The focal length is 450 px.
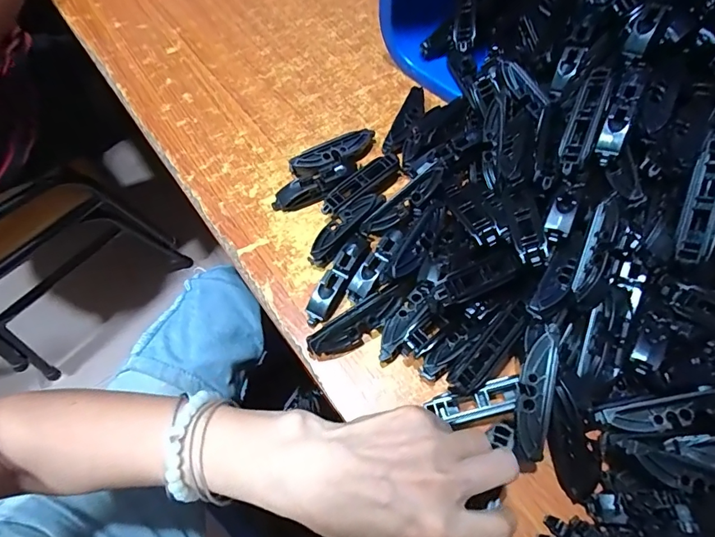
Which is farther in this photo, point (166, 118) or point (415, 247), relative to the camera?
point (166, 118)

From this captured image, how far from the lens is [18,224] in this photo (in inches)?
26.49

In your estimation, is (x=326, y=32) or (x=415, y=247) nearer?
(x=415, y=247)

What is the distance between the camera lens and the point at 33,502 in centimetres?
38.0

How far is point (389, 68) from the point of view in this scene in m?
0.453

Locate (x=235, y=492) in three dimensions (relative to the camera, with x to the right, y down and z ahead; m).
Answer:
(-0.066, 0.121, 0.240)

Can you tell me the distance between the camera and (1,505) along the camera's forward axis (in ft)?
1.233

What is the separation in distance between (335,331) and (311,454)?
9.3 cm

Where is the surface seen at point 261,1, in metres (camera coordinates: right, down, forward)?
(-0.109, -0.301, 0.503)

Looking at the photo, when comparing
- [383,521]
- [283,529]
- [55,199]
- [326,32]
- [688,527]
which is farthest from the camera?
[55,199]

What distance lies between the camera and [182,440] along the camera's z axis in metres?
0.249

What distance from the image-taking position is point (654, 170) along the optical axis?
304mm

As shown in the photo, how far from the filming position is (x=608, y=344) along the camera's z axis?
0.900ft

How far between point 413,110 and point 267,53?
17.6 cm

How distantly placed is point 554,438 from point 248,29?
479 millimetres

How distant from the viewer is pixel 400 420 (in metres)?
0.241

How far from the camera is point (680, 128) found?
0.986ft

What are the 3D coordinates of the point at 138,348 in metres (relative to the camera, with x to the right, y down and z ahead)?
(-0.244, 0.089, 0.497)

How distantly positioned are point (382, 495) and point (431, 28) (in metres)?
0.410

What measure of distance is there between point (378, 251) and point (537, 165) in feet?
0.429

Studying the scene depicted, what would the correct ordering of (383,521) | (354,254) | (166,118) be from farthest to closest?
(166,118), (354,254), (383,521)

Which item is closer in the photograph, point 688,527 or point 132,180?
point 688,527

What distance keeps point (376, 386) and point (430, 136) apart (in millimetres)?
204
